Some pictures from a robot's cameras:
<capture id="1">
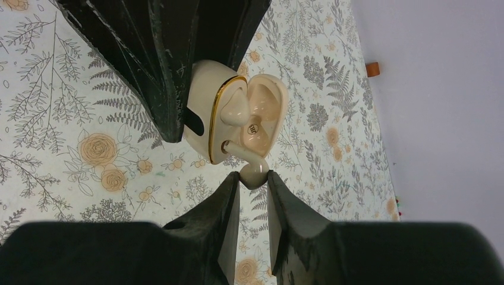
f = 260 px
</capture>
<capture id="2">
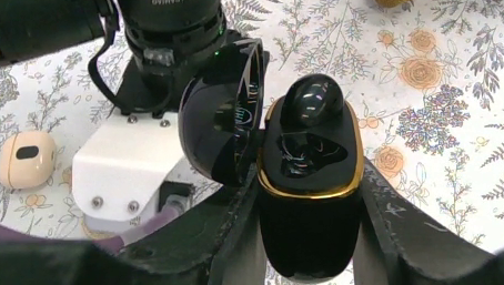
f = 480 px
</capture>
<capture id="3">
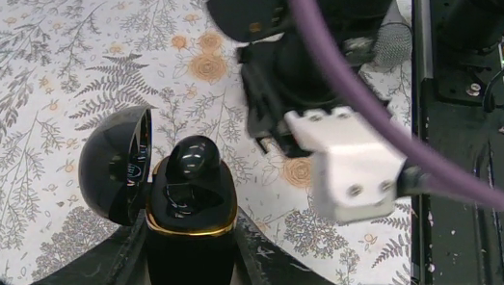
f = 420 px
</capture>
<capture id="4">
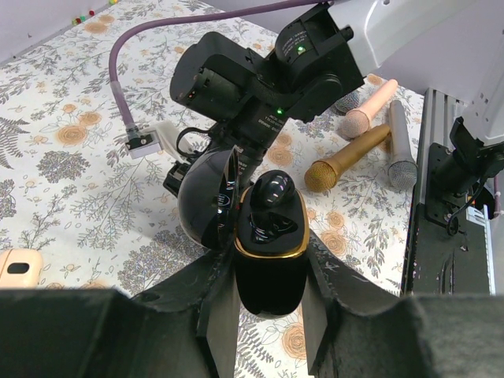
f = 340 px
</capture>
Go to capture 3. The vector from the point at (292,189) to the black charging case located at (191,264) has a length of 13.2 inches.
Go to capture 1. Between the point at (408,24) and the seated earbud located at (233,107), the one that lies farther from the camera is the point at (408,24).
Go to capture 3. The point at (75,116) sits 17.8 inches from the camera.
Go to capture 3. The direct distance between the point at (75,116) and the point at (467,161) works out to 16.6 inches.
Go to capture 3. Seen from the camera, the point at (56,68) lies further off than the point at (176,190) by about 15.3 inches.
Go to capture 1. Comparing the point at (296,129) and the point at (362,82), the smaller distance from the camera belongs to the point at (296,129).
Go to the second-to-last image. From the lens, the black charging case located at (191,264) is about 3.7 inches away.
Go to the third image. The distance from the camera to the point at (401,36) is 19.0 inches.
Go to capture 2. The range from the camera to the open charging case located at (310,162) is 4.0 inches.
